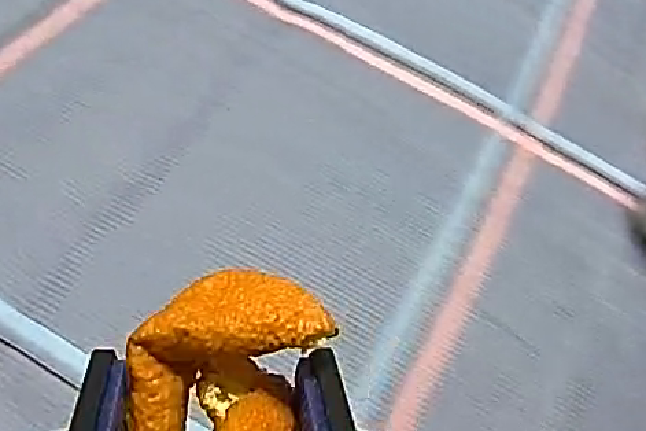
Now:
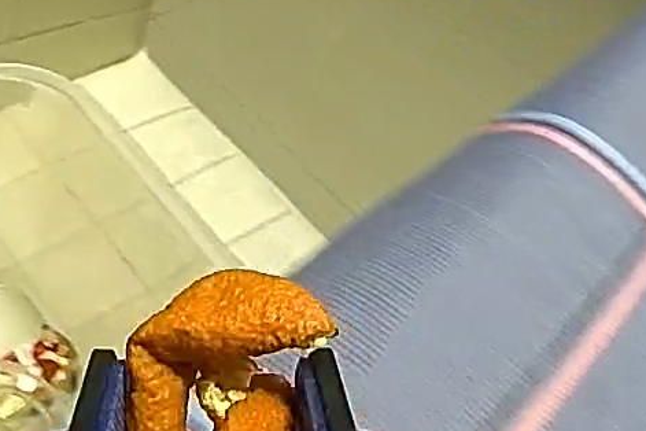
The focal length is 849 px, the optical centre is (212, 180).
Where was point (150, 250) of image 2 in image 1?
out of view
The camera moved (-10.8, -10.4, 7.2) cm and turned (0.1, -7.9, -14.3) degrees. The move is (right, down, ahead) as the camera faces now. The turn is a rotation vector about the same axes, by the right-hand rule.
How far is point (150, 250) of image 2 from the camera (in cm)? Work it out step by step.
In image 1: out of view, so can't triangulate
Estimated depth ≈ 41.8 cm
